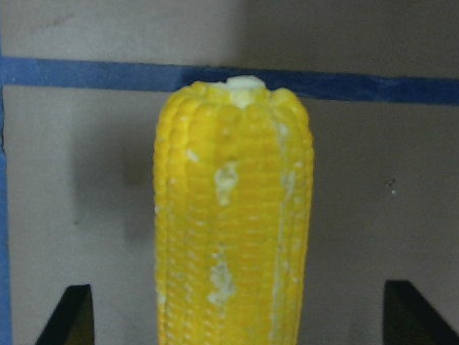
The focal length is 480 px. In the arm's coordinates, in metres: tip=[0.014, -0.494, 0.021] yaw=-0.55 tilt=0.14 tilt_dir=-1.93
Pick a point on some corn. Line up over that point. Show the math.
Corn: at (234, 151)
Where the gripper would land: (234, 294)
Offset right in the image ≈ -0.002 m
Offset up in the image ≈ 0.055 m
Image right, in the arm's axes = (cos(yaw), sin(yaw)) = (cos(-0.55), sin(-0.55)) = (0.853, -0.523)
Image up, in the arm's axes = (-sin(yaw), cos(yaw)) = (0.523, 0.853)
Move = offset right × image right + offset up × image up = -0.002 × (0.853, -0.523) + 0.055 × (0.523, 0.853) = (0.027, 0.048) m
Goal = tip + move = (0.014, -0.494) + (0.027, 0.048) = (0.041, -0.446) m
Distance to move = √(0.027² + 0.048²) = 0.055 m
Lined up before moving (within 0.02 m)? 0.055 ≥ 0.02, so no
